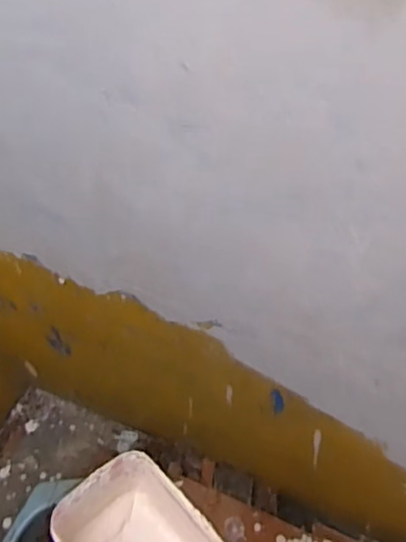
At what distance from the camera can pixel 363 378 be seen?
2.691 ft

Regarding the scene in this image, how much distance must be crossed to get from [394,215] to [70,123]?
39.7 centimetres

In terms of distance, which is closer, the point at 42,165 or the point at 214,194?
the point at 214,194

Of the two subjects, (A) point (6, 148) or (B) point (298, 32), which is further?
(A) point (6, 148)

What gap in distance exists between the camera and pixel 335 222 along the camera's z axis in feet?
1.938

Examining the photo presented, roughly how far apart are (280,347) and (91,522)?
365mm

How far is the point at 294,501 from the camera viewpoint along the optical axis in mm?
1450

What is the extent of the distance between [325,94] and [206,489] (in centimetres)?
119.3

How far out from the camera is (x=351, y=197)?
0.551 metres

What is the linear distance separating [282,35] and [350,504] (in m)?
1.244

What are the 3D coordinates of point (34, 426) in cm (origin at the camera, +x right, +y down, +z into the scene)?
(-45.4, 41.3, 161.1)

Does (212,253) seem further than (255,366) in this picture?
No

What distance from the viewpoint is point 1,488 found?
152.5 centimetres

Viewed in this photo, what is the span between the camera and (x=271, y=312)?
798 mm

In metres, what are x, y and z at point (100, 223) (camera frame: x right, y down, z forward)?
(-0.147, -0.072, 0.813)

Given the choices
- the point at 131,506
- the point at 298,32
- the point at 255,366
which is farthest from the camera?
the point at 255,366

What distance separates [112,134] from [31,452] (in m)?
1.174

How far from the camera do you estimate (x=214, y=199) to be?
26.17 inches

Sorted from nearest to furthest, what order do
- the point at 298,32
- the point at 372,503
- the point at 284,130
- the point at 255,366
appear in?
the point at 298,32 → the point at 284,130 → the point at 255,366 → the point at 372,503

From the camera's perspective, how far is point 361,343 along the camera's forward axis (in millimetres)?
762

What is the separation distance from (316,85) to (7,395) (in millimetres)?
1368

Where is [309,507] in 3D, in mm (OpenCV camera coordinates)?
(275, 586, 1443)

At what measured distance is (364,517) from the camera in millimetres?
1379
